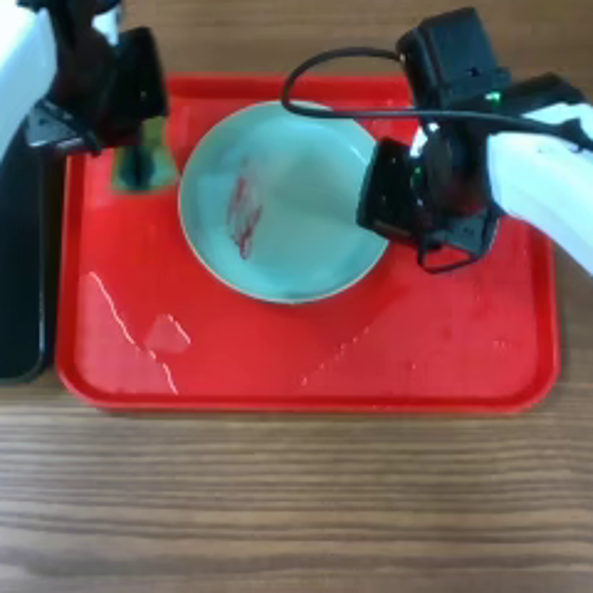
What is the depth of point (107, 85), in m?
0.738
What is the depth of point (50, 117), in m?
0.776
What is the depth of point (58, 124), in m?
0.774
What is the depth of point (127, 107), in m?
0.767
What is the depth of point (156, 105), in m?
0.763
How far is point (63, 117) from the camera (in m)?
0.775
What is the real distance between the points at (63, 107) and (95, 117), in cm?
2.7
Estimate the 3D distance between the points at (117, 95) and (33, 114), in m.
0.065
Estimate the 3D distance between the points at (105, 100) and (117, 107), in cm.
2.0
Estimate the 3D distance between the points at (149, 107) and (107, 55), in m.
0.051
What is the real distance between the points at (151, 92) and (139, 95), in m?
0.009
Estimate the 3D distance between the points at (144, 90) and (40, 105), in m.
0.075
